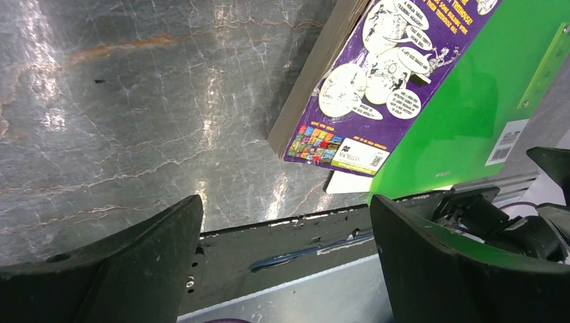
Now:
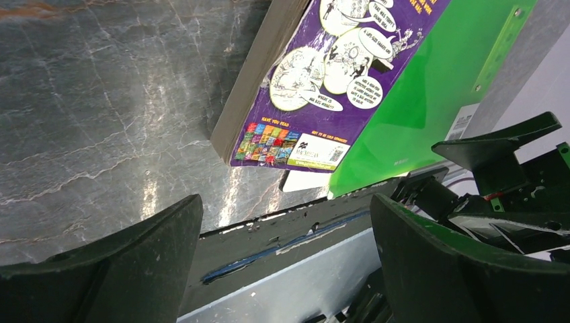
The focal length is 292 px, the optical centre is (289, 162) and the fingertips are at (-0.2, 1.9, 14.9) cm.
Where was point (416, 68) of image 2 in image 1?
[455, 83]
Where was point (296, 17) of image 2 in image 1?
[343, 40]
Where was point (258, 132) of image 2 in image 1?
[307, 134]
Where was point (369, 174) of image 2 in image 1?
[409, 184]
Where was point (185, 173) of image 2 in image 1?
[245, 167]
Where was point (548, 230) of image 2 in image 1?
out of view
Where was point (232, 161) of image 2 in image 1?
[285, 156]
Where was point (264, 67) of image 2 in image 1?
[315, 79]
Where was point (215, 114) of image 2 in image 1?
[273, 118]
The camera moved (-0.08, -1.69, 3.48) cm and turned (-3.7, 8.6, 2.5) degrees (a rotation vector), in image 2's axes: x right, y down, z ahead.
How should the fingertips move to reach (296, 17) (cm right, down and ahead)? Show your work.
Same point in image 1: (343, 40)
Lens distortion: small
With the camera's turn undone = (343, 40) rotated by (3.7, -8.6, -2.5) degrees = (294, 18)
Shift in x = 294 - 296 = -2 px, too small to triangulate
Depth by eye ~ 15.6 cm
Right of the camera = (x - centre x) * depth / focal length = (296 - 289) * 15.6 / 292 = 0.4 cm
Down from the camera = (y - centre y) * depth / focal length = (17 - 162) * 15.6 / 292 = -7.7 cm
Offset = (right, down, depth) - fingertips = (0.4, -7.7, 15.6) - (-0.2, 1.9, 14.9) = (0.6, -9.6, 0.7) cm
Would closing now pinch that exact spot? no
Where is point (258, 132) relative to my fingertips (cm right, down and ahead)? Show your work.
Same point in image 1: (307, 134)
Lens distortion: small
With the camera's turn undone = (307, 134) rotated by (3.7, -8.6, -2.5) degrees = (261, 115)
Shift in y = 115 - 132 = -17 px
Pixels from centre = 115 - 162 = -47 px
Depth = (focal length * move down - pixels from centre * move ahead) / shift = (292 * (-1.69) - (-47) * 3.48) / (-17) = (-493.48 - (-163.56)) / (-17) = -329.92 / (-17) = 19.4 cm
Right of the camera = (x - centre x) * depth / focal length = (258 - 289) * 19.4 / 292 = -2.1 cm
Down from the camera = (y - centre y) * depth / focal length = (132 - 162) * 19.4 / 292 = -2.0 cm
Offset = (right, down, depth) - fingertips = (-2.1, -2.0, 19.4) - (-0.2, 1.9, 14.9) = (-1.9, -3.9, 4.5) cm
Would closing now pinch that exact spot? no
